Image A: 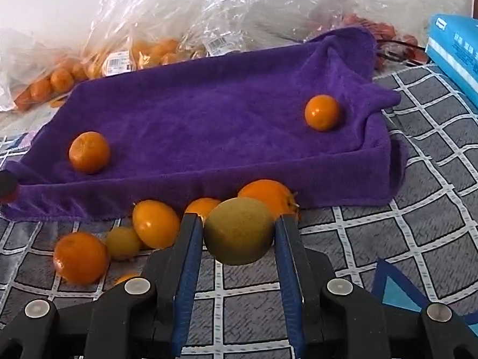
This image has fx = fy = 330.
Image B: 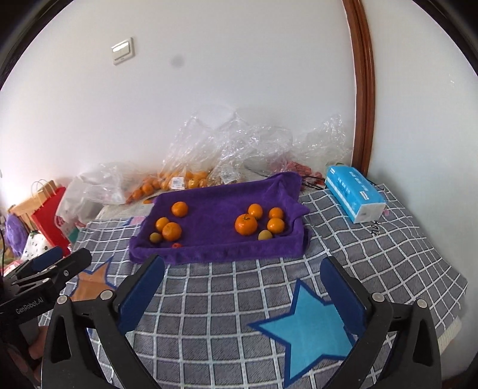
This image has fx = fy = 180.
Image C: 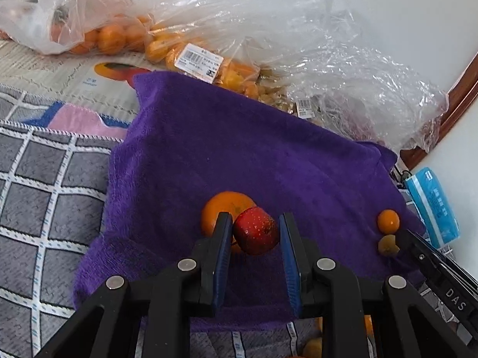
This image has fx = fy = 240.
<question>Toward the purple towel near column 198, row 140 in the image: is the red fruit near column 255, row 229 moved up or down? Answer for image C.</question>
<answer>Up.</answer>
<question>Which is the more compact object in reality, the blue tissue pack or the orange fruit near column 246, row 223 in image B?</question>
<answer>The orange fruit.</answer>
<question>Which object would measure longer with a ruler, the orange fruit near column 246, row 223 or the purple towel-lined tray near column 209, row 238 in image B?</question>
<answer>The purple towel-lined tray.</answer>
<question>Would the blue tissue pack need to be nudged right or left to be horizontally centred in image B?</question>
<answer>Left.</answer>
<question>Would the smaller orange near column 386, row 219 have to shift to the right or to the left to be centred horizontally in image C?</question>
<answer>Left.</answer>
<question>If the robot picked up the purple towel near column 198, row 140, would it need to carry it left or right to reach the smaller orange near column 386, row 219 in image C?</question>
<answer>Right.</answer>
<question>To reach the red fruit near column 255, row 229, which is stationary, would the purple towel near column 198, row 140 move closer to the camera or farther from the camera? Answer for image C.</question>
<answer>Closer.</answer>
